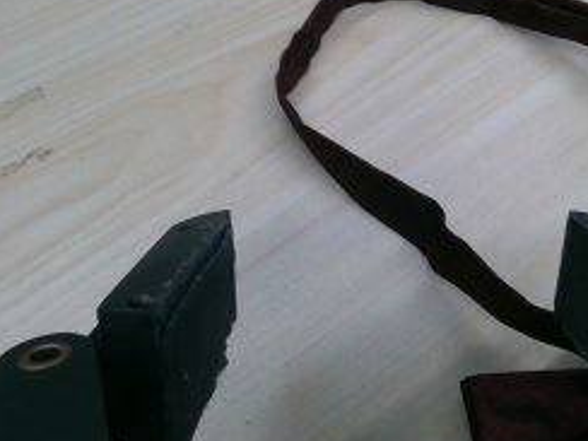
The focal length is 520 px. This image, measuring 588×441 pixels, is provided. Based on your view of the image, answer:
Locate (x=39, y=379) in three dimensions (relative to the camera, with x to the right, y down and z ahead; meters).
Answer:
(-0.029, 0.019, 0.065)

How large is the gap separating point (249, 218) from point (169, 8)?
0.316ft

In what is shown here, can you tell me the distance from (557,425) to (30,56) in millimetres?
202

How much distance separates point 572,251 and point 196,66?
0.138 m

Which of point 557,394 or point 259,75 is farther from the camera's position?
point 259,75

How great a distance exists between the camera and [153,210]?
0.518ft

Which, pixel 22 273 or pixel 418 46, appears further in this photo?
pixel 418 46

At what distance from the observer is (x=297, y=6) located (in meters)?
0.191

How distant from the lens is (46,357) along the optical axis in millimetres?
70

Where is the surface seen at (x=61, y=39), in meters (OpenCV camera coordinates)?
(-0.083, -0.065, 0.197)

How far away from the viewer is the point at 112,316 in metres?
0.070

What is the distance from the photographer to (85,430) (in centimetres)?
5.6

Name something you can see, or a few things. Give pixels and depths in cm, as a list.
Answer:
- bow [541, 430]: 11.2 cm
- strap [408, 208]: 14.3 cm

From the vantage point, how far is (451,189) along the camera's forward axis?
148 mm

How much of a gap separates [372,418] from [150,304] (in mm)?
74

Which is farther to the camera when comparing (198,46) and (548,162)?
(198,46)

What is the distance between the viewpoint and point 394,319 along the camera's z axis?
0.436ft

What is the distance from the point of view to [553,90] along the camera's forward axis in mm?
160
